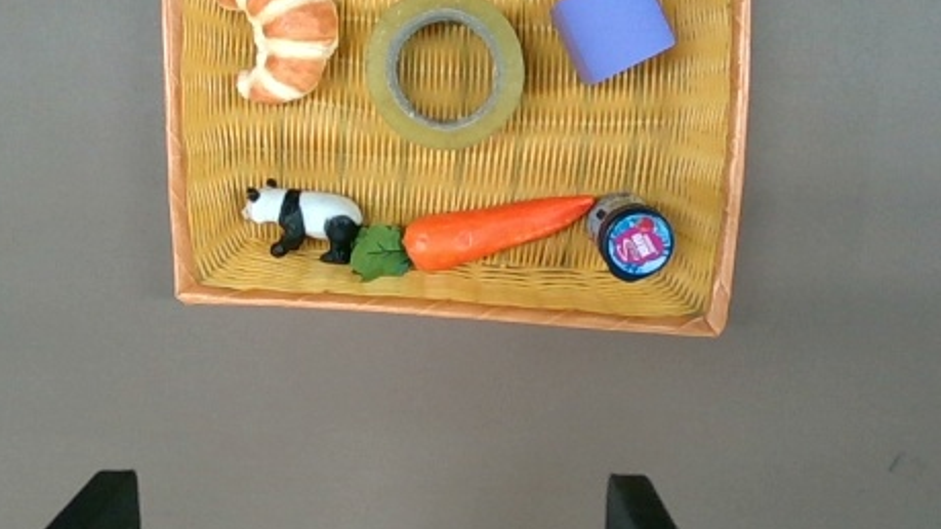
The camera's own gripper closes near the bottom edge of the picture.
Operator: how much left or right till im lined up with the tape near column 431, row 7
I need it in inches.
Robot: Right 0.6 in
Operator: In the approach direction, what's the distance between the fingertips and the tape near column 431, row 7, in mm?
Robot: Approximately 402 mm
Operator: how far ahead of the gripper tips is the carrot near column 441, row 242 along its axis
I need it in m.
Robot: Approximately 0.429 m
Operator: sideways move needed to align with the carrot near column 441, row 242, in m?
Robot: Right 0.024 m
